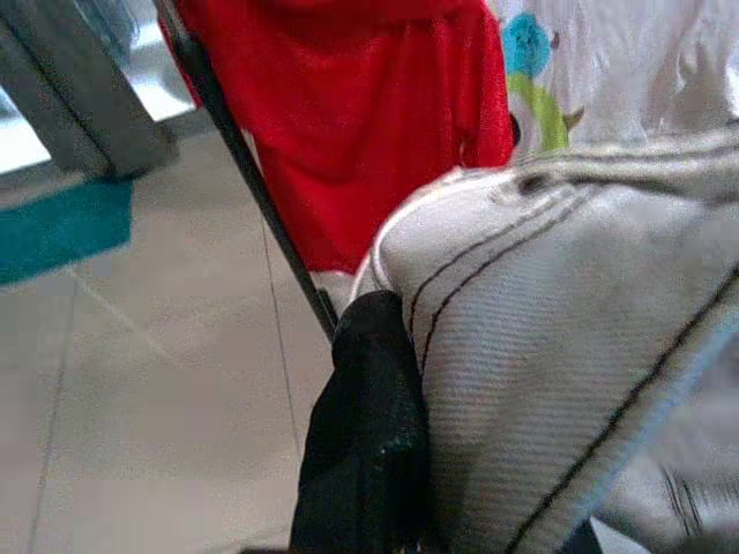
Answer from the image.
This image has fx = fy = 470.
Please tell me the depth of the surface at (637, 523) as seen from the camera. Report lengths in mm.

63 mm.

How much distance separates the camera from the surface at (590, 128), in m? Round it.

0.70 m.

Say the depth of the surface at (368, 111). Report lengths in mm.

530 mm.

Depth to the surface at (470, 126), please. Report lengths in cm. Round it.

47 cm.

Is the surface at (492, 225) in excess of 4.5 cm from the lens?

Yes.

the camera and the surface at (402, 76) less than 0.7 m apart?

Yes.

